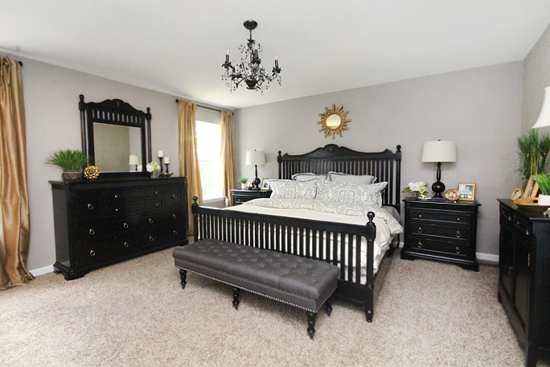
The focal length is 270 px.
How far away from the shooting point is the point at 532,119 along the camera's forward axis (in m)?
2.87

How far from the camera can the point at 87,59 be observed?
3.16 m

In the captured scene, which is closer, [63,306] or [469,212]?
[63,306]

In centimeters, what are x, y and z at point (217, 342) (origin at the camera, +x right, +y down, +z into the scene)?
(-43, 118, 198)

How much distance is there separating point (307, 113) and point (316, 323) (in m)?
3.64

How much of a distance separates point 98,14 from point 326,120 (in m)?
3.41

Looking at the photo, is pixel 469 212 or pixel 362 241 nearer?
pixel 362 241

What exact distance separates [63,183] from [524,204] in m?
4.38

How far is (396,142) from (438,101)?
2.55ft

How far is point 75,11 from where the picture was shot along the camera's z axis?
218cm

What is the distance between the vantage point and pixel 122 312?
2387mm

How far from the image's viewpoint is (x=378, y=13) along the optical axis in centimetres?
222

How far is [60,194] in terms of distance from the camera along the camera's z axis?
10.5 feet

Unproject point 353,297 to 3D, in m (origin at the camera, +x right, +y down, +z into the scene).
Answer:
(0.69, 1.00, 2.34)

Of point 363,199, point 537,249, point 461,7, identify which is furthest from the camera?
point 363,199

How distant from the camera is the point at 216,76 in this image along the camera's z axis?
3775 millimetres

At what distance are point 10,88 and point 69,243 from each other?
1.82 meters

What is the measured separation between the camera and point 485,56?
3.16m

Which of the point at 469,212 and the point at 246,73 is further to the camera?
the point at 469,212

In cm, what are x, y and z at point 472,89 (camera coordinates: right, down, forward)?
(263, -125, 356)

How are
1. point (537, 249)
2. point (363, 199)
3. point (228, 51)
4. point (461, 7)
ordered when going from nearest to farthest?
point (537, 249) → point (461, 7) → point (228, 51) → point (363, 199)

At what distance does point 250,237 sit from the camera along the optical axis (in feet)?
9.74

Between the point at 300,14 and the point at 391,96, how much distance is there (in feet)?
7.92
